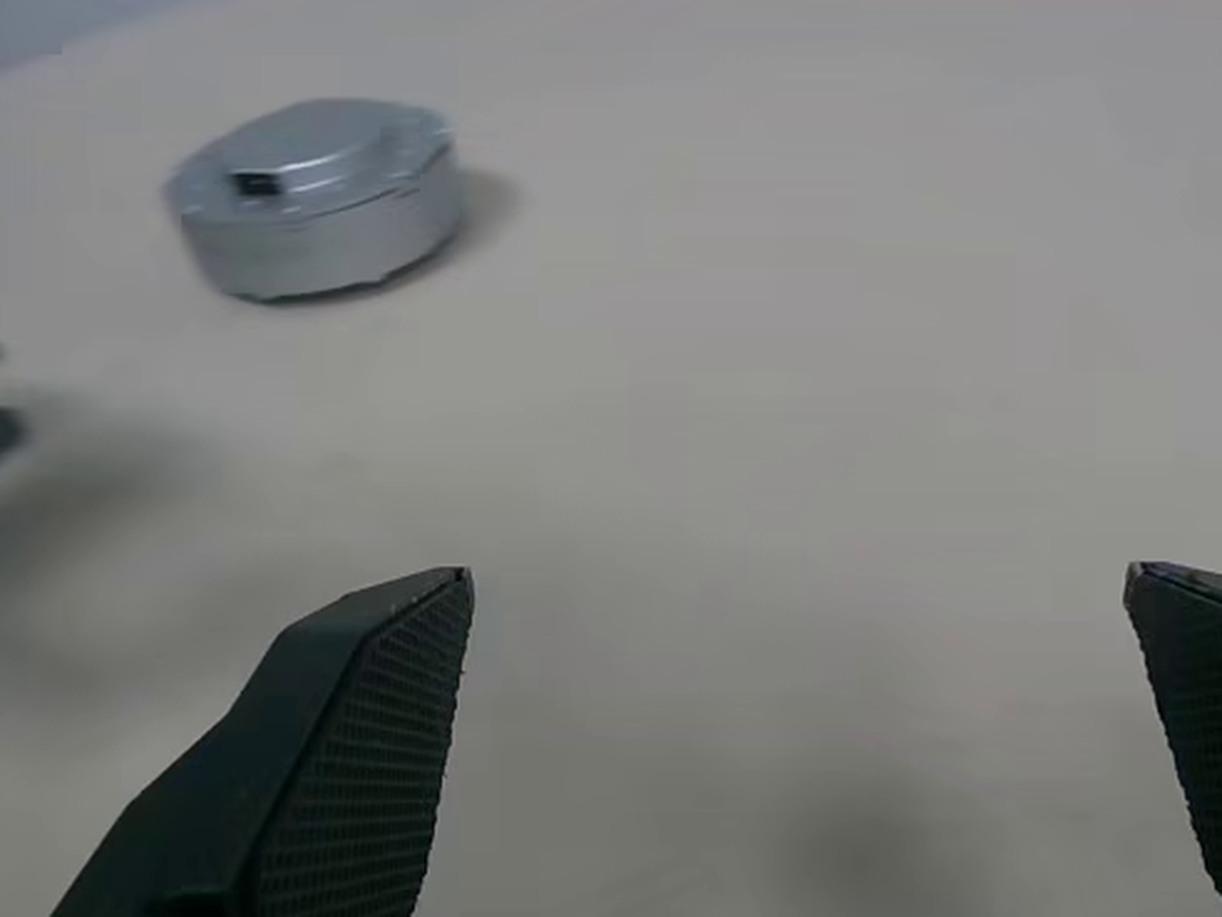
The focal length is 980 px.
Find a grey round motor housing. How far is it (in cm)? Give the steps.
Pixel: (326, 195)
Endpoints: (179, 221), (458, 171)
Size in the image = √((458 - 179)² + (221 - 171)²) = 283 px
Real size ≈ 8.5 cm
Distance from the camera = focal length · real size / size in the image = 980 · 8.5 / 283 = 29.4 cm
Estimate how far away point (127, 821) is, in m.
0.061
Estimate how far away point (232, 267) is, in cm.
29.4
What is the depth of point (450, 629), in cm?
9.6
